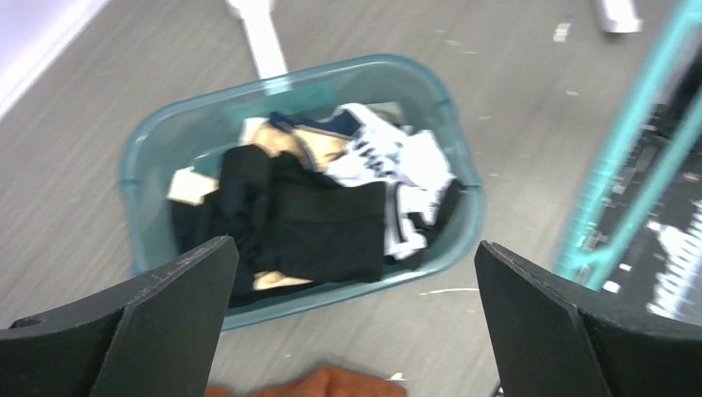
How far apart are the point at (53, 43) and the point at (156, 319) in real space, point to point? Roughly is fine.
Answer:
Approximately 65 centimeters
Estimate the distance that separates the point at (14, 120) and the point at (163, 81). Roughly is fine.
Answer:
Approximately 20 centimeters
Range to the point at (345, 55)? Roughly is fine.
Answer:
Approximately 56 centimeters
